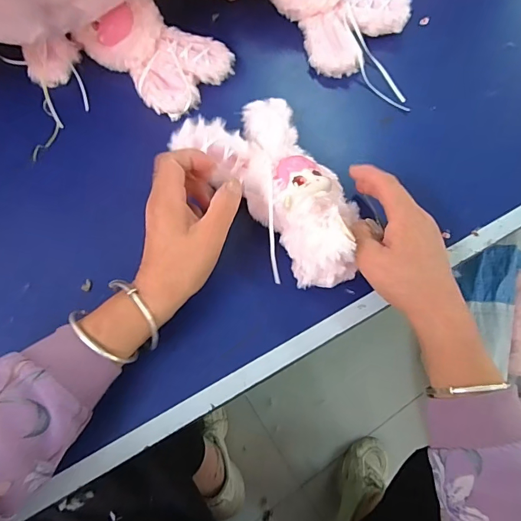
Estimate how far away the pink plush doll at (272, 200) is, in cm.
39.1
